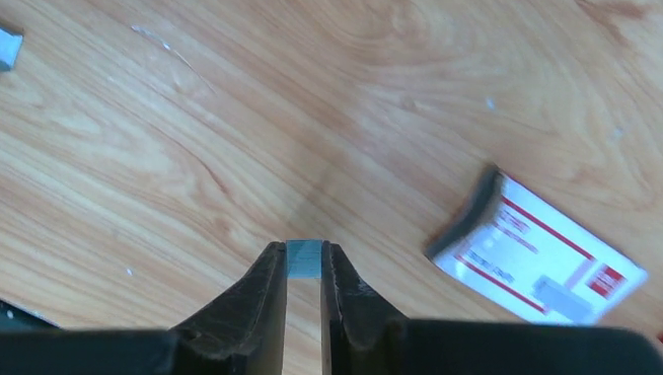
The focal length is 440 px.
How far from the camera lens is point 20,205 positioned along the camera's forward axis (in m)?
0.147

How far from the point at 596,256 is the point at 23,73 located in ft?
0.664

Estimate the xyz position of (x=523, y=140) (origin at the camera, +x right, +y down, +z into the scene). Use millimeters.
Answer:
(65, -16, 153)

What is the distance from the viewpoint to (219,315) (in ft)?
0.272

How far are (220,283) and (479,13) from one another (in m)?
0.128

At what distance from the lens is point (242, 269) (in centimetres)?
16.1

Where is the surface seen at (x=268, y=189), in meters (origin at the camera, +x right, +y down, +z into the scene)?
(-0.022, 0.001, 0.152)

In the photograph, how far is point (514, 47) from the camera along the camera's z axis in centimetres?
14.4

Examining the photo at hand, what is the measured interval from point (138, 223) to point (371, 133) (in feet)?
0.291

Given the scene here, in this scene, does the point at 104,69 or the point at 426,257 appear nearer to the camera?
the point at 104,69

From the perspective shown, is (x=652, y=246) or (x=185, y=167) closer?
(x=185, y=167)

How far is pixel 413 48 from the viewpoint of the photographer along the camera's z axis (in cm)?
14.1

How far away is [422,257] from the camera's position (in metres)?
0.165

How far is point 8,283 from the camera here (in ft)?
0.511

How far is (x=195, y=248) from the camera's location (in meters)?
0.157

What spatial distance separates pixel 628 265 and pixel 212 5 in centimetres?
16.6
